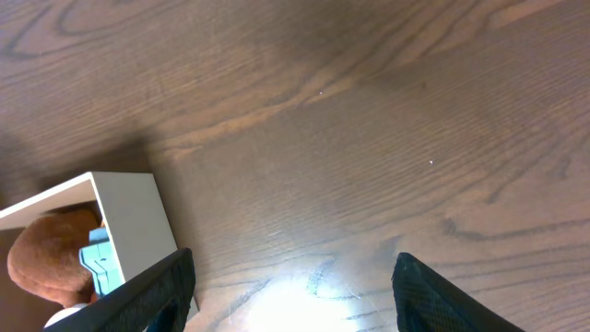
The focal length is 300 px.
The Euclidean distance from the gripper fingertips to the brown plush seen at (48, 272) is 34.5 centimetres.
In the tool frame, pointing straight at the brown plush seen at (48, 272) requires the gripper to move down.
